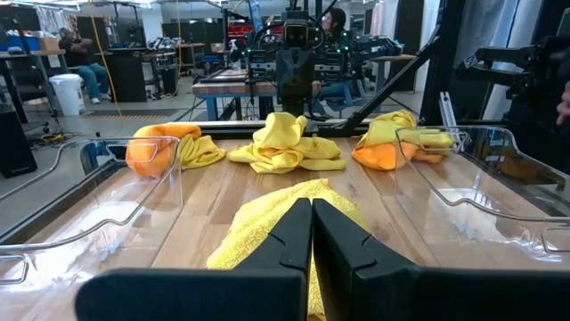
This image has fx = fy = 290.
Identify the one closer to the camera: the seated person located at <78, 52> or the spot at pixel <168, 255>.
The spot at pixel <168, 255>

Would you say the spot at pixel <51, 40> sits under 7 m away from the camera?
Yes

How far away from the viewer does the spot at pixel <23, 91> sit, in meters?
Approximately 3.12 m

Does the spot at pixel <214, 198> lie farther from the camera than the spot at pixel <64, 78>?
No

